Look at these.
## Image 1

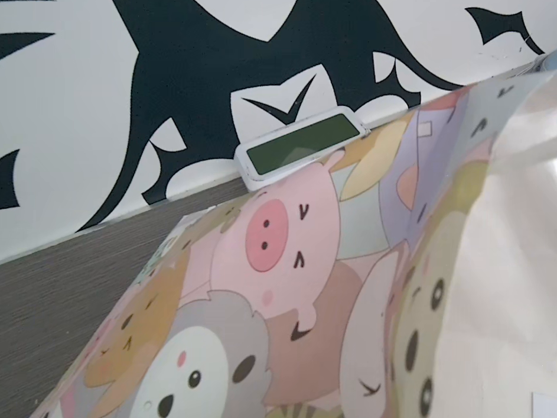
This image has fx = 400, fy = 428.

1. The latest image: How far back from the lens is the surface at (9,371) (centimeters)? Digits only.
38.6
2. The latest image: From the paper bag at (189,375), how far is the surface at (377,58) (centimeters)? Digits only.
42.1
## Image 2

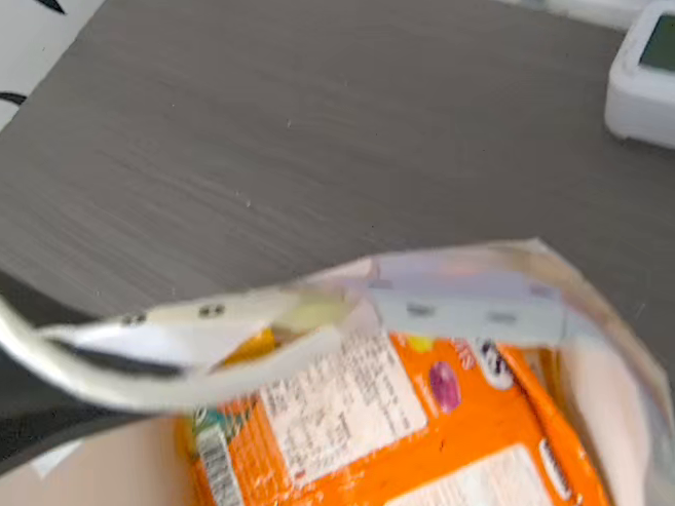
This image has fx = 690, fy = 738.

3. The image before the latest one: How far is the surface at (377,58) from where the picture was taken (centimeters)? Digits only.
47.8
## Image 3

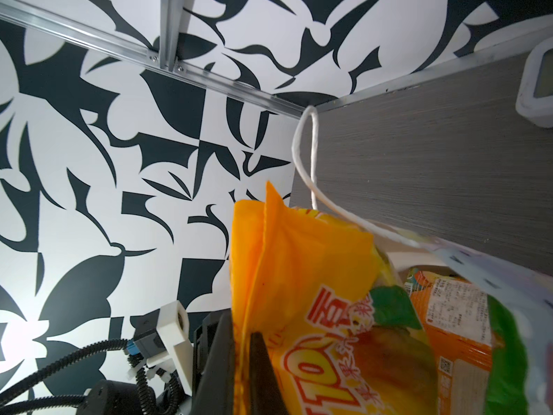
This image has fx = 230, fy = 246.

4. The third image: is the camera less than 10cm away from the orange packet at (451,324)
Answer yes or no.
No.
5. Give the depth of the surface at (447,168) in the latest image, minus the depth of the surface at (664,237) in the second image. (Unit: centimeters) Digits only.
-6.8
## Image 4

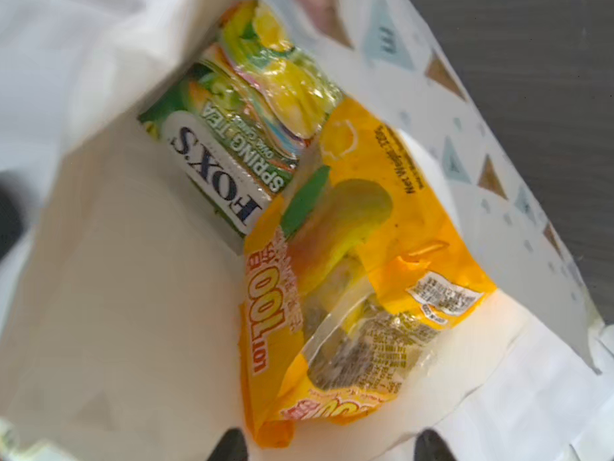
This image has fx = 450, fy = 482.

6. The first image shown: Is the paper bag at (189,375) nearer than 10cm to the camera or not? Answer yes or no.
No.
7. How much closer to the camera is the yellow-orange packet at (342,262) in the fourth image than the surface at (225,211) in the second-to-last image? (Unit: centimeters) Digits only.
50.6
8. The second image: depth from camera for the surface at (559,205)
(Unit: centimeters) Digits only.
46.0
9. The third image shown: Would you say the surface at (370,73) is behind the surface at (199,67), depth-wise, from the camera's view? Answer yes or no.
No.
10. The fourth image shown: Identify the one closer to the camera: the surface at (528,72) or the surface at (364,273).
surface at (364,273)
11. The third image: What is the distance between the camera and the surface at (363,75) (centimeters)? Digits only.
49.3
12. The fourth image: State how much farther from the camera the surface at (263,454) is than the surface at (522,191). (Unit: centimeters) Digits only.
10.1
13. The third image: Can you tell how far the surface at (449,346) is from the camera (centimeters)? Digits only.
22.9
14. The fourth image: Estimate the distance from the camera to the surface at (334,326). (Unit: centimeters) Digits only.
19.2
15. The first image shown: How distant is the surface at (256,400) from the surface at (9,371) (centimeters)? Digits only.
33.0
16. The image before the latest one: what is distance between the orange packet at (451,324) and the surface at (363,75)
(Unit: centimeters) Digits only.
43.6
